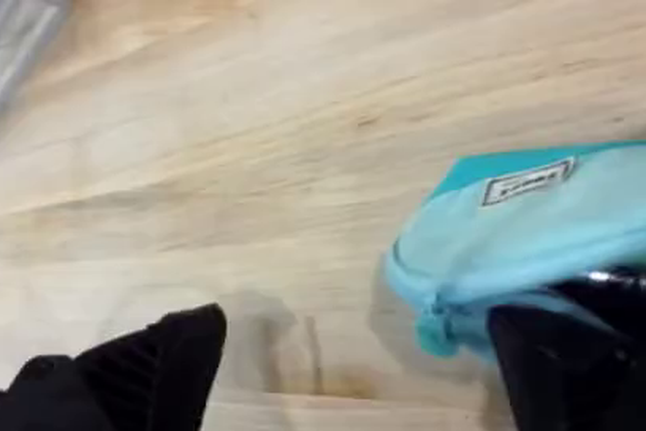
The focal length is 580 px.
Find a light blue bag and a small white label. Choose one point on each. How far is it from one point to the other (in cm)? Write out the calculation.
Light blue bag: at (532, 216), depth: about 21.2 cm
Small white label: at (520, 183), depth: about 22.6 cm
Offset across the image: about 1.5 cm
Depth offset = 22.6 - 21.2 = 1.4 cm
Distance = sqrt(offset across the image^2 + depth offset^2) = sqrt(1.5^2 + 1.4^2) = 2.1 cm
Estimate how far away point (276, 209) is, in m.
0.336
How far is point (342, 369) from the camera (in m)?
0.319
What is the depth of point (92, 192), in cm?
42.7
